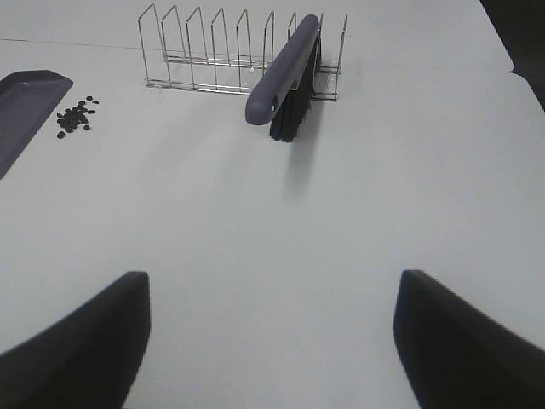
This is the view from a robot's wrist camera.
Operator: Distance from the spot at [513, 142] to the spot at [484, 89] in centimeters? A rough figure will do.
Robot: 13 cm.
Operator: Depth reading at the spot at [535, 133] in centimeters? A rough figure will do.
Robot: 58 cm.
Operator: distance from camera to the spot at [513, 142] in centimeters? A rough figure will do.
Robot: 57 cm.
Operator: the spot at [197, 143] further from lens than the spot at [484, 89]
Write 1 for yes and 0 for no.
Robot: 0
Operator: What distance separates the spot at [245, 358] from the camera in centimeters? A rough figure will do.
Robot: 37 cm.
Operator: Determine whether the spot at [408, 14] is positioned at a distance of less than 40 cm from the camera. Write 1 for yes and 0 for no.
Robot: 0
